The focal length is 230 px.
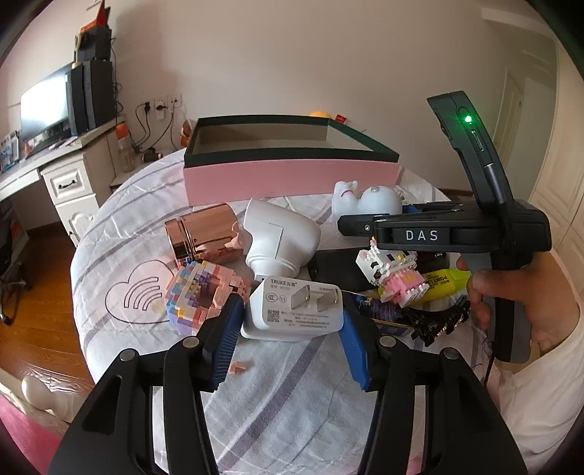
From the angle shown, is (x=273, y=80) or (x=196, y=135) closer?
(x=196, y=135)

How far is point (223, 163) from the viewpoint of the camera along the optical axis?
0.216m

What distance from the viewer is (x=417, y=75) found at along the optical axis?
1.194 metres

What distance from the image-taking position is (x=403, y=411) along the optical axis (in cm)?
4.2

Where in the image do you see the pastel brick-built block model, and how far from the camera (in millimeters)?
[203,289], 133 millimeters

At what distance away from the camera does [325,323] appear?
96 mm

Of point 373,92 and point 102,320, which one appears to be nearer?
point 102,320

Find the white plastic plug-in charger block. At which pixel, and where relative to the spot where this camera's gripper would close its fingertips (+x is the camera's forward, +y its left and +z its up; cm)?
(295,311), offset (-3.5, -0.4, 0.4)

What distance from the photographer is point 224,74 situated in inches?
38.77

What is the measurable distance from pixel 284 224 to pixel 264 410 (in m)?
0.114

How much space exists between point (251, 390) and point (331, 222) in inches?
6.92

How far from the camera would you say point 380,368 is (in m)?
0.065

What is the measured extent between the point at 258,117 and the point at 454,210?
1.283 ft

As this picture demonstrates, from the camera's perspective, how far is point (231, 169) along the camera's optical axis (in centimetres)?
22.1

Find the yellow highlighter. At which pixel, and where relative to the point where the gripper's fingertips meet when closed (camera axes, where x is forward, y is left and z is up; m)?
(444, 283), offset (0.024, -0.133, -0.002)

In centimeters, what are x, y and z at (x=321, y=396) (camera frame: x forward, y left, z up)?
(10.0, -1.9, -8.4)

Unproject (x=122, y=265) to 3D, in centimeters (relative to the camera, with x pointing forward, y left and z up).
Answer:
(15.4, 14.1, -2.1)

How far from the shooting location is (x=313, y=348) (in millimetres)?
124

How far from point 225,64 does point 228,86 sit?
143mm

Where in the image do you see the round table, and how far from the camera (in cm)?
(285, 398), 9.8 cm

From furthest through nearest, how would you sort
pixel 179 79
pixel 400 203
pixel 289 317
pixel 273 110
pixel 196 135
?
pixel 273 110, pixel 179 79, pixel 196 135, pixel 400 203, pixel 289 317
